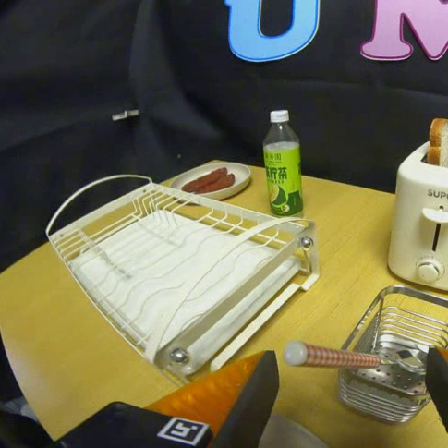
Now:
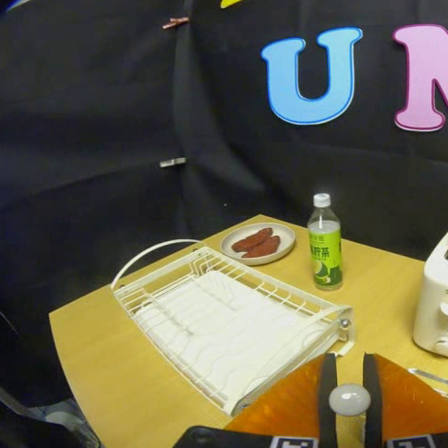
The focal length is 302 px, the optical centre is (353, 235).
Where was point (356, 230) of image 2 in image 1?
[316, 165]
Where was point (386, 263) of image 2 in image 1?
[352, 194]
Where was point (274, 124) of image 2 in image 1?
[233, 66]
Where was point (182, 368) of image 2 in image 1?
[116, 314]
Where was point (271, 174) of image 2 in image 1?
[228, 119]
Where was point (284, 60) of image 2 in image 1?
[248, 4]
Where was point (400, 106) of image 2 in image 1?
[366, 38]
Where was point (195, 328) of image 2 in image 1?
[134, 269]
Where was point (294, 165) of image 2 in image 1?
[252, 105]
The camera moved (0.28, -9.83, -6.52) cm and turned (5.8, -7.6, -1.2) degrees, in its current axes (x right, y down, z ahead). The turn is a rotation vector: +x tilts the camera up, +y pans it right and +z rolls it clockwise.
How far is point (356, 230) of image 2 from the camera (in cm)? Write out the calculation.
In image 1: (316, 165)
Lens distortion: too large to triangulate
Depth: about 84.6 cm
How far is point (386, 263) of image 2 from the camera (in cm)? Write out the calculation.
In image 1: (352, 194)
Lens distortion: too large to triangulate
Depth: about 70.3 cm
